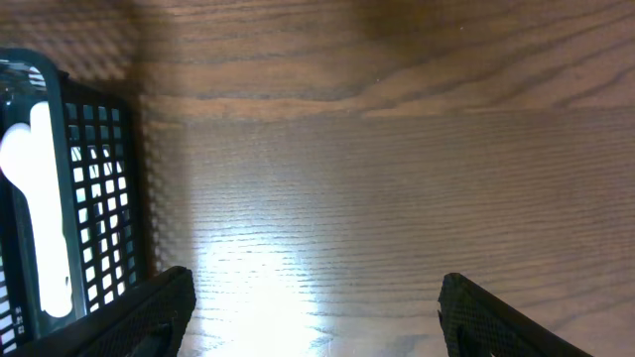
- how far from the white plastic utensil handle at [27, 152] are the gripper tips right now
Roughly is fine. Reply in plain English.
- roughly 270 mm
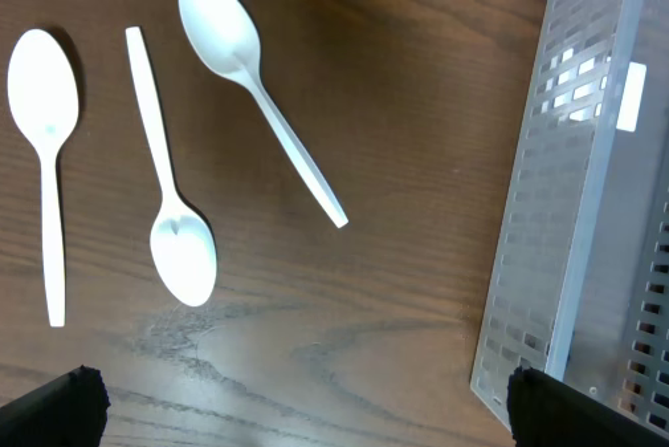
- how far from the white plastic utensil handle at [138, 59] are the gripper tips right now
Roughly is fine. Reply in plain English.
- roughly 231 mm
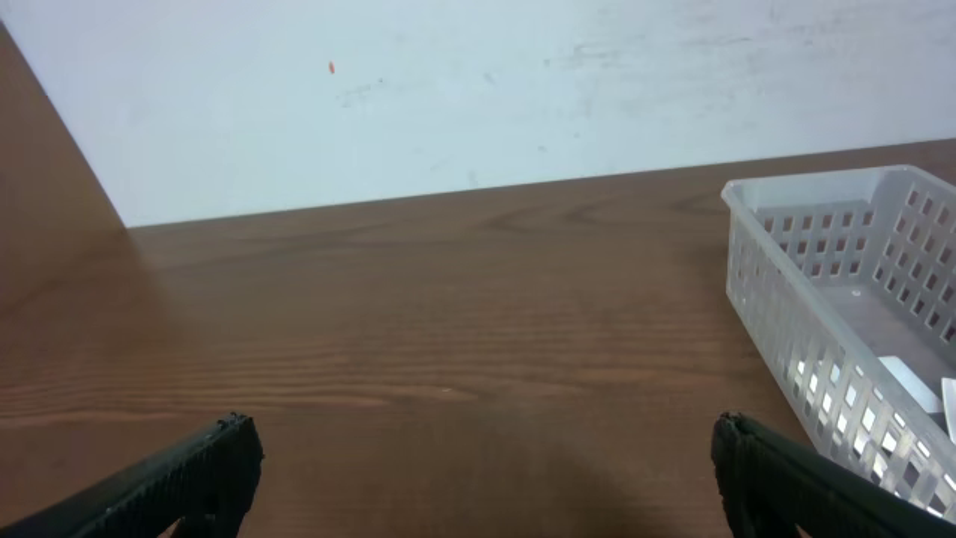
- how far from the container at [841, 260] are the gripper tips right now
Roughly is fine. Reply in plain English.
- roughly 380 mm
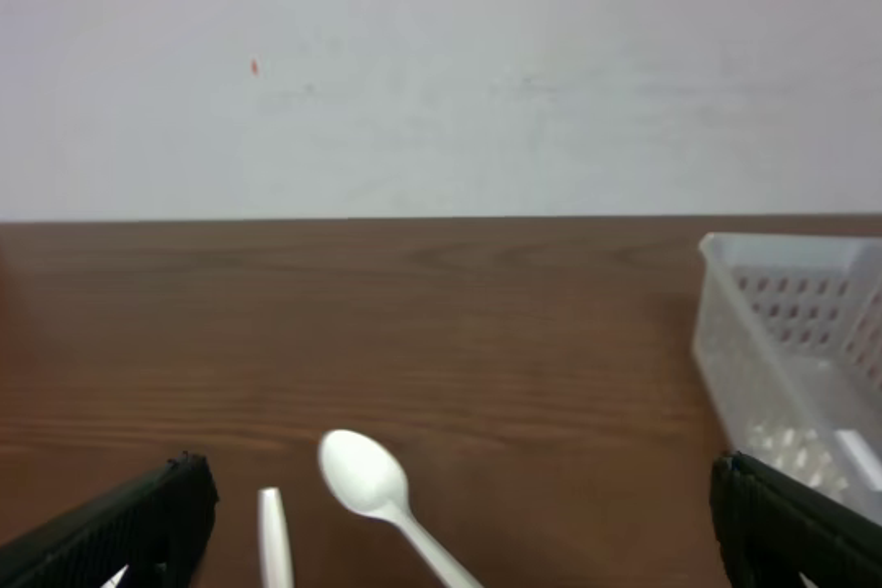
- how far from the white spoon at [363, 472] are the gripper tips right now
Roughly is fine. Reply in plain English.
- roughly 217 mm
